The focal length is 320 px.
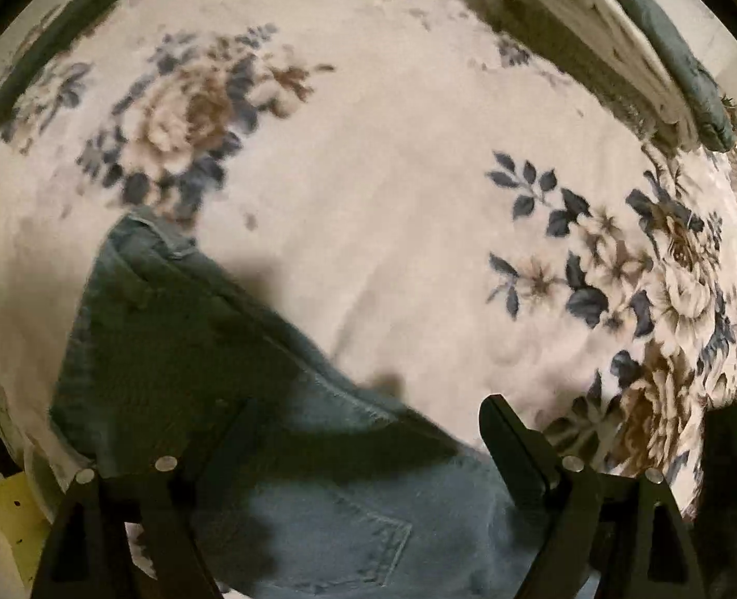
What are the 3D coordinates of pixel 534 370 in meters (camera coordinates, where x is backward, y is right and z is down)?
(-0.185, 0.109, 0.046)

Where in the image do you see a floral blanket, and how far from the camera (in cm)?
[391,207], 18.9 cm

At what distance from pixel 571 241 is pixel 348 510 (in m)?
0.24

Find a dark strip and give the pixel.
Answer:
(59,41)

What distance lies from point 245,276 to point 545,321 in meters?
0.19

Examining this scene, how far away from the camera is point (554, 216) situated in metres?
0.20

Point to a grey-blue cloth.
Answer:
(677, 46)

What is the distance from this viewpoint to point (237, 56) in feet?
0.63

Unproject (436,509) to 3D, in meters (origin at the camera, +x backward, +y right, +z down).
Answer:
(-0.156, 0.041, 0.124)

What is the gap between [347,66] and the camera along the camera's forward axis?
202mm

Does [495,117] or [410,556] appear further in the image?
[495,117]

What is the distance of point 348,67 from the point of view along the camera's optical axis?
202 millimetres

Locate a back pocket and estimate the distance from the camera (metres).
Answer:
[365,545], 0.151 metres

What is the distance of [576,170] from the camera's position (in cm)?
21.2

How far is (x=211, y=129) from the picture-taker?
0.603 ft

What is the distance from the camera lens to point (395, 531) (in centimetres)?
15.3

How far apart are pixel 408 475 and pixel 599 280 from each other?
0.20 m

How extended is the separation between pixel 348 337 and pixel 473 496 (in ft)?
0.41

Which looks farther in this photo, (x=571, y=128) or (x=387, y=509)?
(x=571, y=128)

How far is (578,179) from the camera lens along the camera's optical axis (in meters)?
0.21
